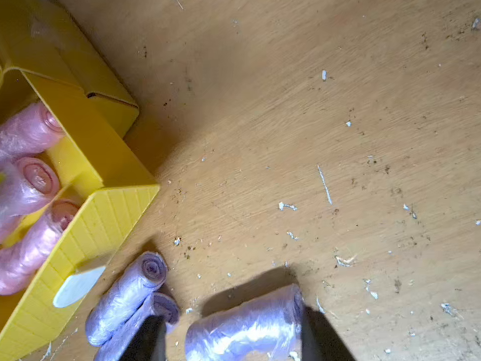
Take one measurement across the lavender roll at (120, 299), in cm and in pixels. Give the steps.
Actual size: about 10.7 cm
Edge pixels: (86, 336), (162, 257)
Apparent size = sqrt((162 - 86)^2 + (336 - 257)^2) = 110 px
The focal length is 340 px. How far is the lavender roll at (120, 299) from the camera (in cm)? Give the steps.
Distance = focal length * actual size / apparent size = 340 * 10.7 / 110 = 33.1 cm
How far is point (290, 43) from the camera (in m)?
0.31
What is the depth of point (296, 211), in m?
0.29
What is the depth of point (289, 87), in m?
0.30
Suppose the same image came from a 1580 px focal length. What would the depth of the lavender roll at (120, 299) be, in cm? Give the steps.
Distance = focal length * actual size / apparent size = 1580 * 10.7 / 110 = 153.7 cm
